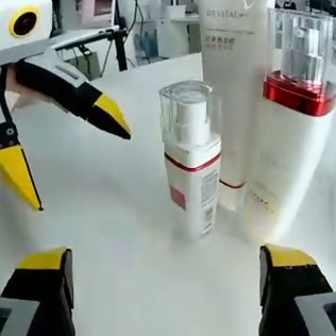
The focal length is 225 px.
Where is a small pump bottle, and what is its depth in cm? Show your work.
Location: (191, 162)
Endpoints: (165, 163), (219, 157)
Span in the image = √((219 - 165)² + (163 - 157)²) = 54 px
Actual span ≈ 3.2 cm
Distance from the camera = focal length × actual span / span in the image = 225 × 3.2 / 54 = 13.3 cm
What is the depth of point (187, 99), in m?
0.112
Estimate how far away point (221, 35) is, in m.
0.126
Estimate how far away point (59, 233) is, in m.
0.188
